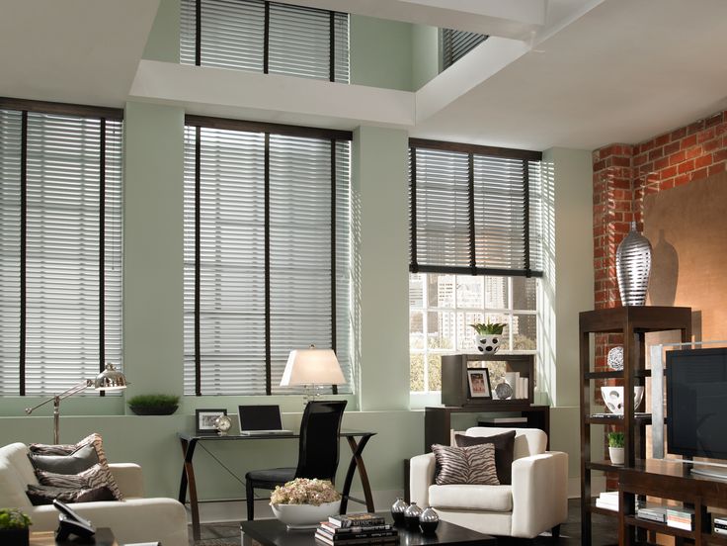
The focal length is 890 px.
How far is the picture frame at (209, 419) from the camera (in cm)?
678.5
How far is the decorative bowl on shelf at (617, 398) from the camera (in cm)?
634.0
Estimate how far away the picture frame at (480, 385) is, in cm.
773.0
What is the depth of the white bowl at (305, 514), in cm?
464.1
